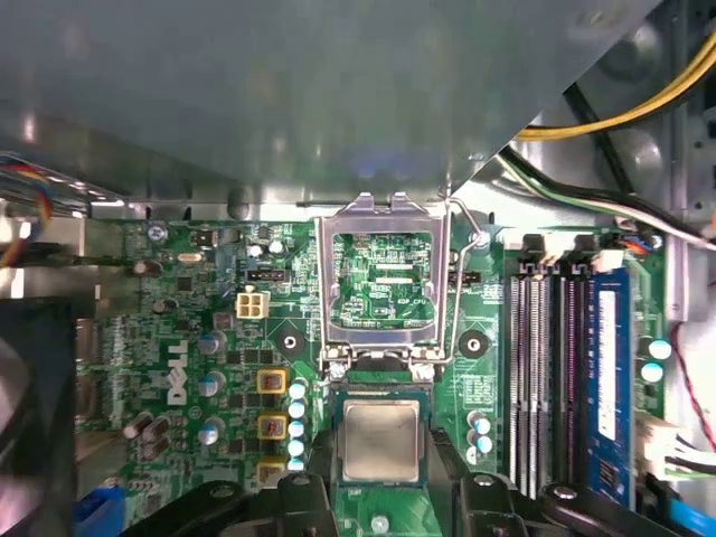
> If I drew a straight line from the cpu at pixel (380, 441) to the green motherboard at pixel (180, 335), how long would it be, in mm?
Roughly 92 millimeters
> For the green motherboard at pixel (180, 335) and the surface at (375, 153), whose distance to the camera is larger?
The green motherboard at pixel (180, 335)
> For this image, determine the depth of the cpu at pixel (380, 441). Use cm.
Roughly 17.4 centimeters
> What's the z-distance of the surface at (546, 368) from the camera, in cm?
Roughly 17.8 centimeters
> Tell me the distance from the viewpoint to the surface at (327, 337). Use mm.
Roughly 174 millimeters
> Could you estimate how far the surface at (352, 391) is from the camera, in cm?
Roughly 17.6 centimeters
